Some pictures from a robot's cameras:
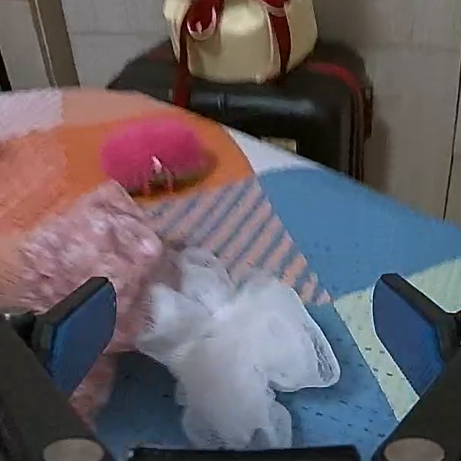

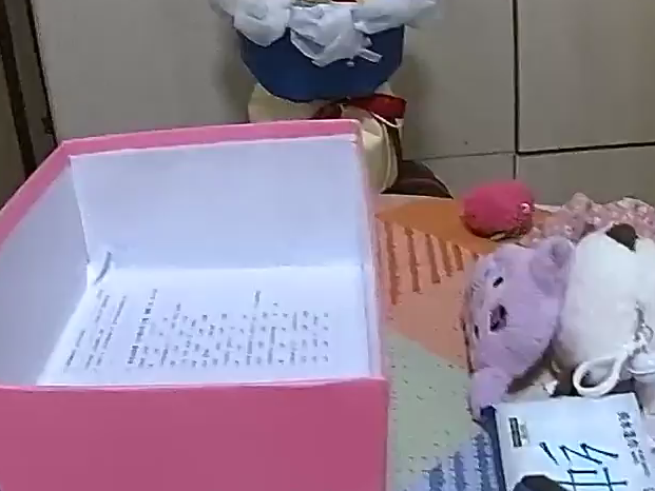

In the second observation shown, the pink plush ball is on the right.
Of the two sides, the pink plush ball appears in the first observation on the left.
